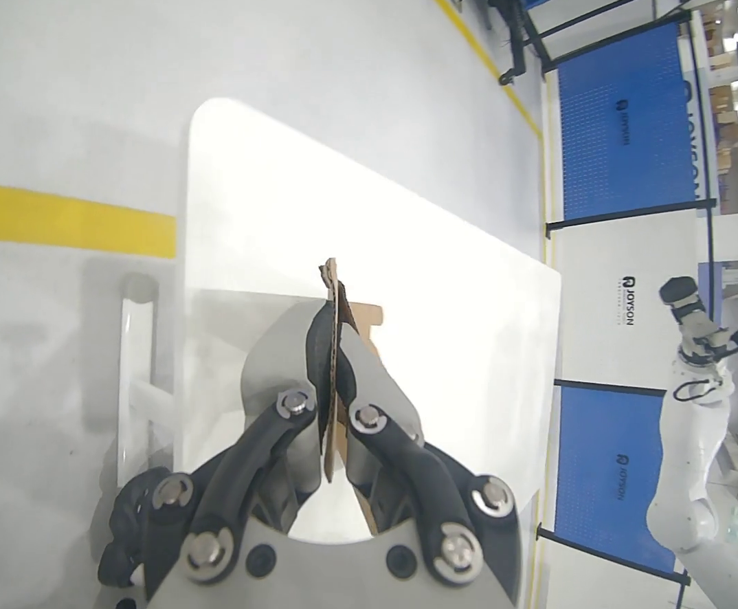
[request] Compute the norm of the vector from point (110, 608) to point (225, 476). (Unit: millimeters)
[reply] The distance is about 977 millimeters.
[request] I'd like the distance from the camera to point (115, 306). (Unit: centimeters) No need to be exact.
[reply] Its depth is about 64 centimeters.
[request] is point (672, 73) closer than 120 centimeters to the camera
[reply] no
